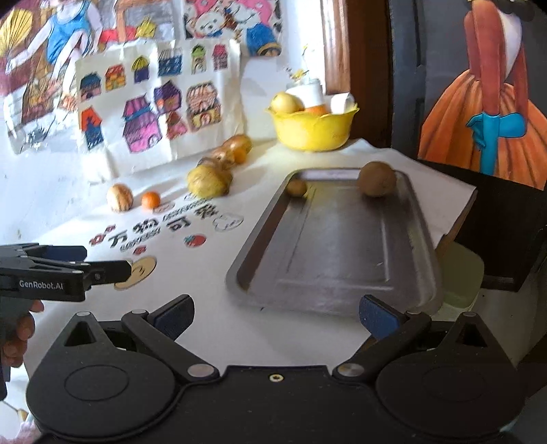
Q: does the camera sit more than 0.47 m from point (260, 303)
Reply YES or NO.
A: NO
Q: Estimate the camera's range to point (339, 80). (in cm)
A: about 53.6 cm
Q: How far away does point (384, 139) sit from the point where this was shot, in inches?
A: about 28.6 in
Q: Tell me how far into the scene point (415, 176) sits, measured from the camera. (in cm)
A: about 42.8 cm
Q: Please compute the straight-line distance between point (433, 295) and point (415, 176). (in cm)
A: about 32.1 cm
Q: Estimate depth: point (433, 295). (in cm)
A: about 18.5 cm
